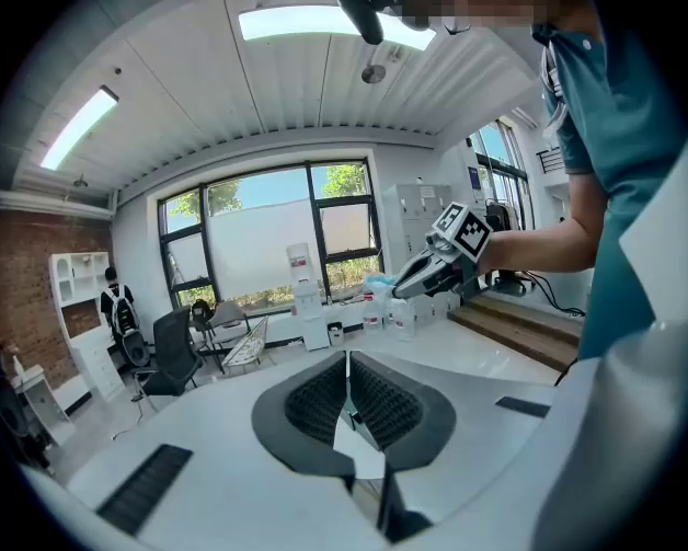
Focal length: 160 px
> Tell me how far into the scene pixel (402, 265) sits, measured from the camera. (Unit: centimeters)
roughly 232.5 centimeters
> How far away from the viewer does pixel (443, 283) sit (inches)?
roughly 10.7 inches
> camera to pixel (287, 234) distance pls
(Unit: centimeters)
roughly 267.4 centimeters
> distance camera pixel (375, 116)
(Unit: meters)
roughly 1.933 meters
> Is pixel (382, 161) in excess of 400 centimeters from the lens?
nope
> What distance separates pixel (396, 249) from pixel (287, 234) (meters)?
roughly 1.793 meters
